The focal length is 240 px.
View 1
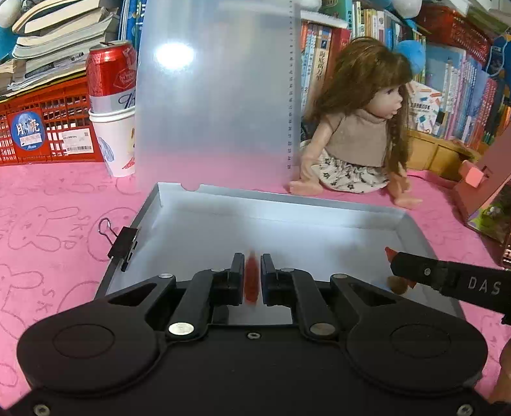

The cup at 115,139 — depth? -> Estimated at 26.3 cm.
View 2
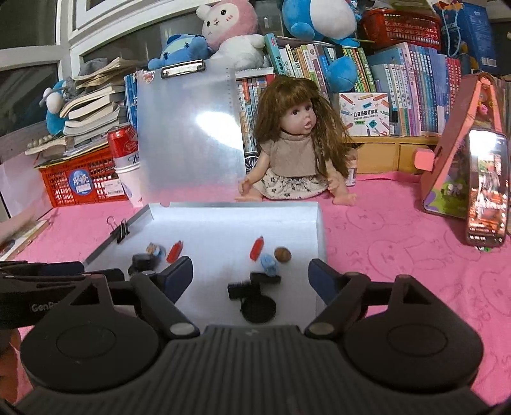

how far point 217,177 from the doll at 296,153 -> Roughly 16.3 cm.
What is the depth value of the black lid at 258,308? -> Roughly 21.5 cm.
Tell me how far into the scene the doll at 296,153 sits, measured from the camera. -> 41.9 cm.
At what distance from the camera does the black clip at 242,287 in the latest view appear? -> It's roughly 23.4 cm from the lens.
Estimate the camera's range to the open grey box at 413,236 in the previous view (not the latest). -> About 24.2 cm.
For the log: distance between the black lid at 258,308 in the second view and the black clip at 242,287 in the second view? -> That's roughly 2.9 cm.
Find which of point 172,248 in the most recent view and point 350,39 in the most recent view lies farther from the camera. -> Point 350,39 in the most recent view lies farther out.
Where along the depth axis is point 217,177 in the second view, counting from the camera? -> I'd say 47.0 cm.
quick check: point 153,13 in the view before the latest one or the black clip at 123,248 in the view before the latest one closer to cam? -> the black clip at 123,248 in the view before the latest one
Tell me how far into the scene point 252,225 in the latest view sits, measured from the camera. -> The camera is 36.2 cm from point 252,225 in the latest view.
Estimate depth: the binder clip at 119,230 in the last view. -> Depth: 33.5 cm.
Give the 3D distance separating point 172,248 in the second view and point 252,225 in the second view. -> Around 12.5 cm, point to point.
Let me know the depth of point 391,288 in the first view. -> Estimated at 20.0 cm.
